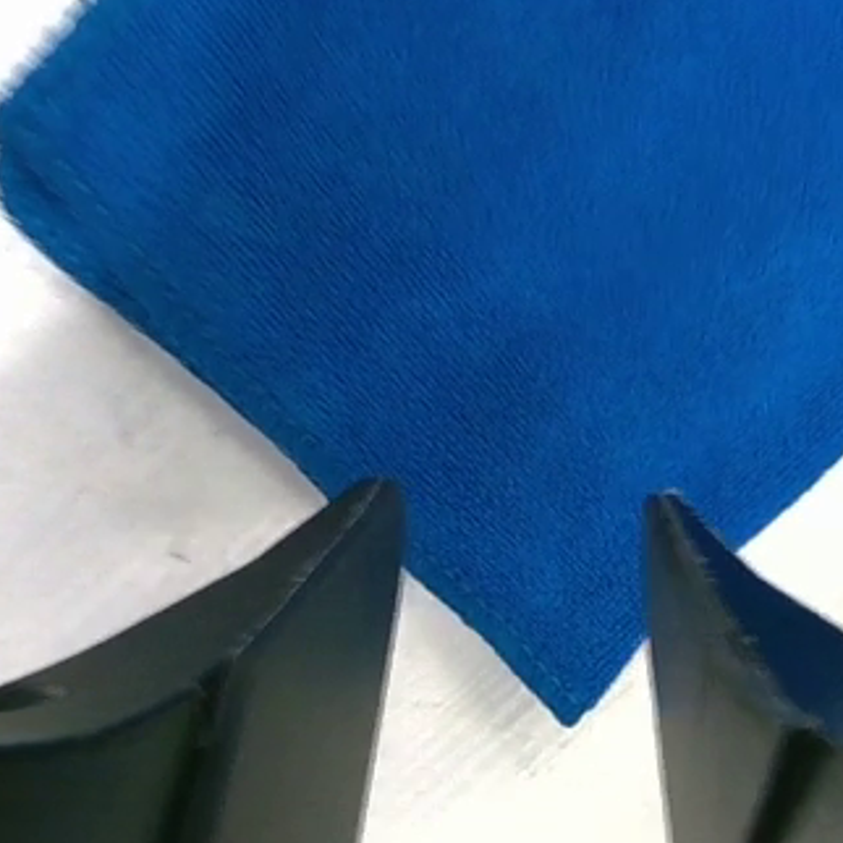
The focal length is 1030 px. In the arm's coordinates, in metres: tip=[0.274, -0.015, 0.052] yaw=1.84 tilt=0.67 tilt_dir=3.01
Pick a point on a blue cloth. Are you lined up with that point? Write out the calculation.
Blue cloth: pixel (566, 126)
Where the gripper would land, going straight down: (465, 431)
Offset right in the picture ≈ 0.018 m
Offset up in the picture ≈ 0.053 m
Picture right, in the arm's axes = (cos(yaw), sin(yaw)) = (cos(1.84), sin(1.84)) = (-0.266, 0.964)
Picture up, in the arm's axes = (-sin(yaw), cos(yaw)) = (-0.964, -0.266)
Move = offset right × picture right + offset up × picture up = 0.018 × (-0.266, 0.964) + 0.053 × (-0.964, -0.266) = (-0.056, 0.003) m
Target = tip + move = (0.274, -0.015) + (-0.056, 0.003) = (0.218, -0.012) m
Distance to move = √((-0.056)² + 0.003²) = 0.056 m
Lined up (within 0.02 m)? 0.056 ≥ 0.02, so no
